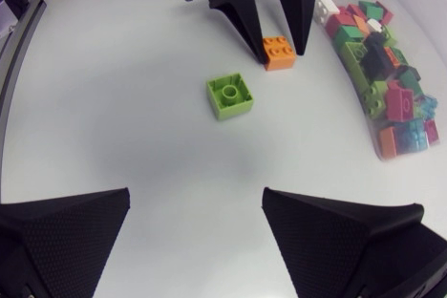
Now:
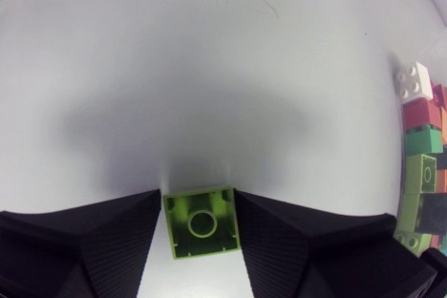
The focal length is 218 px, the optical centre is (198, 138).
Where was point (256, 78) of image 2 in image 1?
[221, 37]
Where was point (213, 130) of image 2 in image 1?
[207, 63]
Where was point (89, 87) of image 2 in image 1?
[131, 64]
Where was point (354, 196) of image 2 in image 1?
[308, 78]
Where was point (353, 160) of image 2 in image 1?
[297, 60]
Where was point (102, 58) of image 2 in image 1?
[134, 50]
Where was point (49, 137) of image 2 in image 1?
[110, 94]
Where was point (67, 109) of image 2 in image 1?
[120, 77]
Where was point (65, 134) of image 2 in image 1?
[122, 89]
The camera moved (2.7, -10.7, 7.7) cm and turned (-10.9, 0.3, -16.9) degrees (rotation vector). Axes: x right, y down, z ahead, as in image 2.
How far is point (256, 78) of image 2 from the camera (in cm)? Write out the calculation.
Match in image 1: (221, 37)
Lens distortion: too large to triangulate
Depth ≈ 12.9 cm
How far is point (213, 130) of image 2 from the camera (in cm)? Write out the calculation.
Match in image 1: (207, 63)
Lens distortion: small
With the camera's turn undone = (207, 63) rotated by (10.9, -0.3, 16.9) degrees = (236, 20)
Shift in y = 20 - 130 = -110 px
Pixels from centre = 20 - 138 = -118 px
Depth = (focal length * move down - pixels from centre * move ahead) / shift = (218 * (-10.7) - (-118) * 7.7) / (-110) = (-2332.6 - (-908.6)) / (-110) = -1424 / (-110) = 12.9 cm
